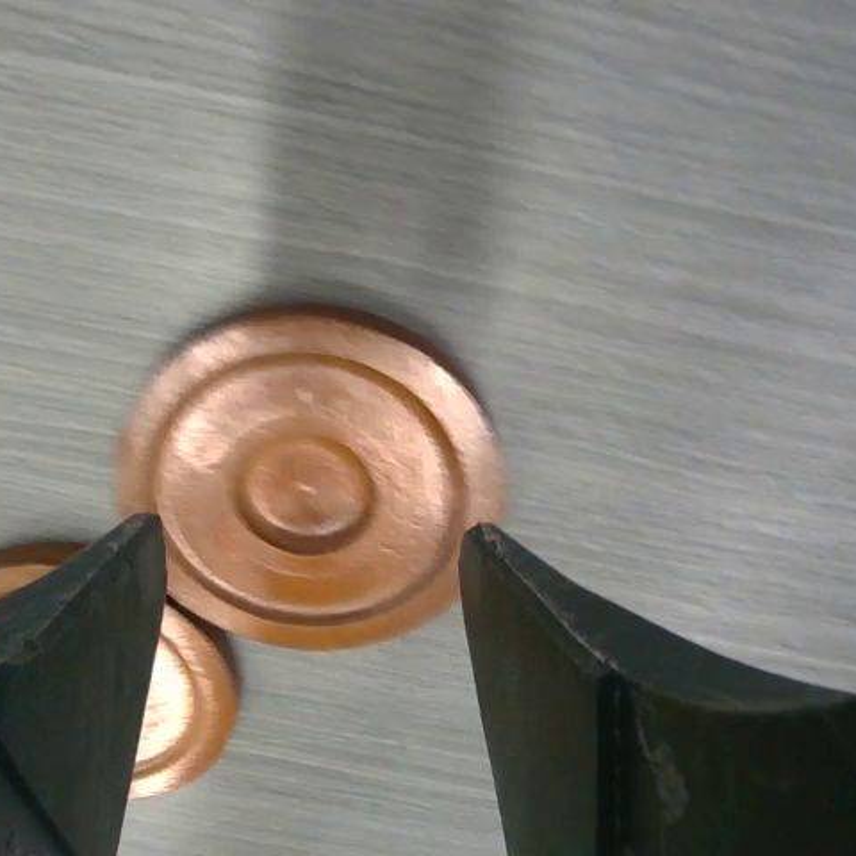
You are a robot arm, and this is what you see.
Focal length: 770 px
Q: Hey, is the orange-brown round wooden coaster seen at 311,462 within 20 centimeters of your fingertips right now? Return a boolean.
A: true
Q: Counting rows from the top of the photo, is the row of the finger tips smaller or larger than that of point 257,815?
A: smaller
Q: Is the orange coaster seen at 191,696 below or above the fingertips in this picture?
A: below
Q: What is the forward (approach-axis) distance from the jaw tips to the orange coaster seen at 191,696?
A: 0.7 inches
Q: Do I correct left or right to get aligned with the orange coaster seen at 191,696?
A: left
